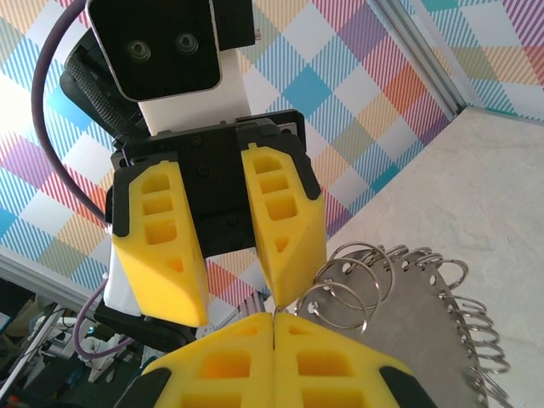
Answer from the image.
I'd like the distance from the camera to the spot at (59,64).
A: 0.077 m B: 0.156 m C: 0.649 m D: 0.318 m
Answer: C
Checking: how far is the spot at (376,174) from my camera right now?
A: 1.715 m B: 3.291 m C: 6.318 m D: 0.893 m
Answer: D
I'm trying to figure out if the spot at (82,272) or the spot at (19,27) is closer to the camera. Which?
A: the spot at (82,272) B: the spot at (19,27)
Answer: B
How far does the spot at (444,272) lie from the point of view of this shot?
A: 0.283 m B: 0.582 m C: 1.194 m D: 0.138 m
Answer: B
Give me the depth of the spot at (259,53).
A: 1.515 m B: 3.227 m C: 0.711 m D: 6.874 m
Answer: C
Work out how far the spot at (444,272) is from the spot at (82,272).
A: 0.542 m B: 0.826 m C: 1.257 m
Answer: B
I need to know: is the spot at (291,342) over 0.03 m from the camera?
A: No B: Yes
Answer: B
